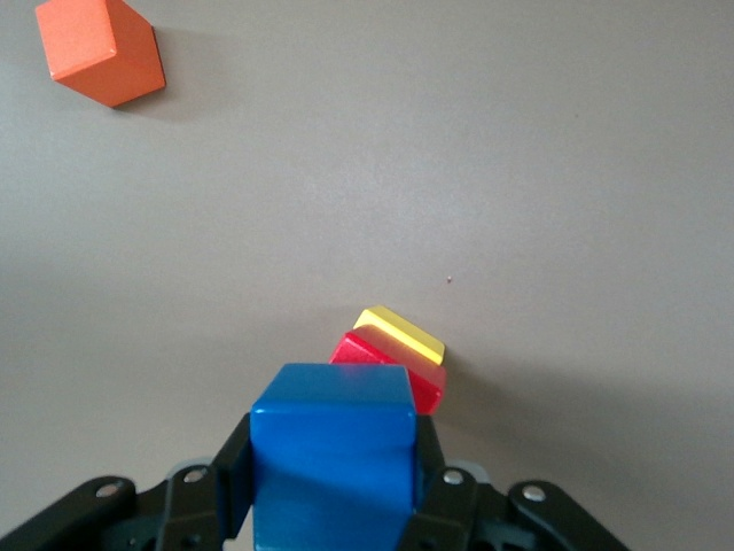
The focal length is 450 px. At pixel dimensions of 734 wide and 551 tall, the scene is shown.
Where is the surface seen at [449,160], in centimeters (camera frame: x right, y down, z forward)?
(5.0, -7.4, 28.1)

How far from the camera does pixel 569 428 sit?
0.267 m

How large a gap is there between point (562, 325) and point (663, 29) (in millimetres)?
183

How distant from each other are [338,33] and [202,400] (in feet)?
0.885

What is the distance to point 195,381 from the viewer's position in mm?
316

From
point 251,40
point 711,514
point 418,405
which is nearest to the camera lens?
point 418,405

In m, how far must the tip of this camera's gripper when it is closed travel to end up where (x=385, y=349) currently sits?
0.049

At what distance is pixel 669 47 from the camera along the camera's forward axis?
0.843 feet

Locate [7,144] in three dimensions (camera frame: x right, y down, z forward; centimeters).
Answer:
(-28.7, -10.6, 34.9)

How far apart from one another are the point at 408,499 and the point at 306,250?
0.198 m

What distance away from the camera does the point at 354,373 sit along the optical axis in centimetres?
15.5

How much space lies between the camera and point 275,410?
0.128m

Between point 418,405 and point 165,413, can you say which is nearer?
point 418,405

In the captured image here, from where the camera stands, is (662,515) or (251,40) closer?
(662,515)

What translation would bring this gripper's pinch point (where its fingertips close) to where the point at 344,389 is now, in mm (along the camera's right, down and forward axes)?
(3, -25, -25)

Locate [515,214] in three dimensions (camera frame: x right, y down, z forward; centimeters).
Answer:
(9.0, -3.9, 27.3)

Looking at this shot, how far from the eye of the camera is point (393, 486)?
0.418 ft

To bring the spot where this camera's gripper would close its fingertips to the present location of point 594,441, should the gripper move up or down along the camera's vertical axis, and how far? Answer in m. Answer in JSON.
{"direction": "down", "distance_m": 0.039}

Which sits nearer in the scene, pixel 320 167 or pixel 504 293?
pixel 504 293

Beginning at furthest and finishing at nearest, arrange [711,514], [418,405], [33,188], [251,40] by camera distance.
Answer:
[33,188], [251,40], [711,514], [418,405]

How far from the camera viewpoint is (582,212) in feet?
0.872

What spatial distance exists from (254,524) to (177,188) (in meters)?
0.255

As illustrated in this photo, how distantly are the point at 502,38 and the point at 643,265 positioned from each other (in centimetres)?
16.3

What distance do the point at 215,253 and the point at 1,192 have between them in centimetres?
19.4

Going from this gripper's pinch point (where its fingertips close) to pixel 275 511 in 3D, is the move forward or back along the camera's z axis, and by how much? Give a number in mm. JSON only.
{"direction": "back", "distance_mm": 34}

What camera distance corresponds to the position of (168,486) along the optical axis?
0.369 ft

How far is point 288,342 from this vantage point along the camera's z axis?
302mm
